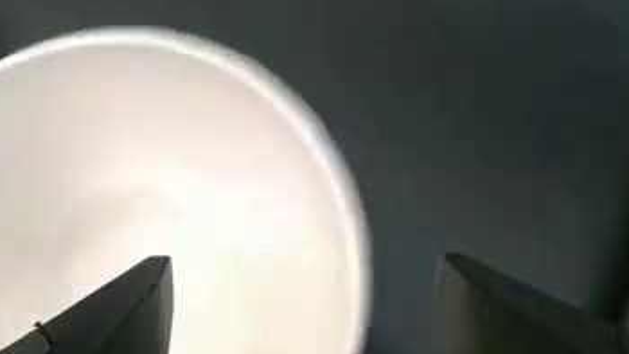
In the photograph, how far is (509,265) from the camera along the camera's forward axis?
0.237 m

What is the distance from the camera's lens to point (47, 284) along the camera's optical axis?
218mm

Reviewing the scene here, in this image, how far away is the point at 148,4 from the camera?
0.285m

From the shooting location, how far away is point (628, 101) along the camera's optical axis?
25.4cm

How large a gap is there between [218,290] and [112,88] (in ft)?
0.285

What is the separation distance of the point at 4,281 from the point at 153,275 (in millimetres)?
152

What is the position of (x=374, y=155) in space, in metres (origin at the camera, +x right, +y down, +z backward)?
(0.025, -0.009, -0.254)

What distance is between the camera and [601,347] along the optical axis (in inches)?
2.85

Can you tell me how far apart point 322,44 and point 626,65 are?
12.9 centimetres

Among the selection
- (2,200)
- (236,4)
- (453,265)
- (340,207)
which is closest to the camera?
(453,265)

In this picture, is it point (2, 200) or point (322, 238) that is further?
point (2, 200)

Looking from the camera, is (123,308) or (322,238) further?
(322,238)

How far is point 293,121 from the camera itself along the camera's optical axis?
175 millimetres

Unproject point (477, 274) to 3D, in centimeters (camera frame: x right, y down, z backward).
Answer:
(2.6, 1.6, -9.7)

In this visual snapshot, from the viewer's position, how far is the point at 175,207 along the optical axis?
0.739 feet

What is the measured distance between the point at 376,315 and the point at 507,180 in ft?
0.254

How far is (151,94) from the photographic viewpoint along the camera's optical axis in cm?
19.8

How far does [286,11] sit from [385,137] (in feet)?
0.261

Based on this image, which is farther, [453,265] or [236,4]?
[236,4]

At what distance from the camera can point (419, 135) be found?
25.5 centimetres

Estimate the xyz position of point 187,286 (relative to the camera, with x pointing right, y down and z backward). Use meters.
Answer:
(-0.051, 0.044, -0.227)

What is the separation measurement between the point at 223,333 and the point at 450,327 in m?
0.136

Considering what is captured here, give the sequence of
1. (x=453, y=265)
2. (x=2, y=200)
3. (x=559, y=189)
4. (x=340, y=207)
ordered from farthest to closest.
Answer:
1. (x=559, y=189)
2. (x=2, y=200)
3. (x=340, y=207)
4. (x=453, y=265)
